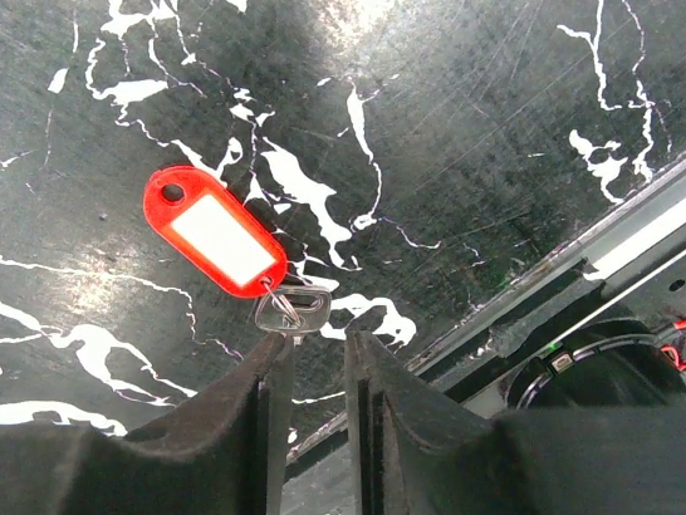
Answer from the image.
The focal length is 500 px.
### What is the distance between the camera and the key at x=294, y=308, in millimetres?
163 mm

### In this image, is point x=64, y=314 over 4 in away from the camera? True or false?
true

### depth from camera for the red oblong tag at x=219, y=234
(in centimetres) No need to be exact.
14 cm

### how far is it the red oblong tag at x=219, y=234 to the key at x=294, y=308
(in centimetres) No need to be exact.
4 cm

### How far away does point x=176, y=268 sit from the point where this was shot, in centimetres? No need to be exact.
15 cm

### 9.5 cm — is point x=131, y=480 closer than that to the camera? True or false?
true

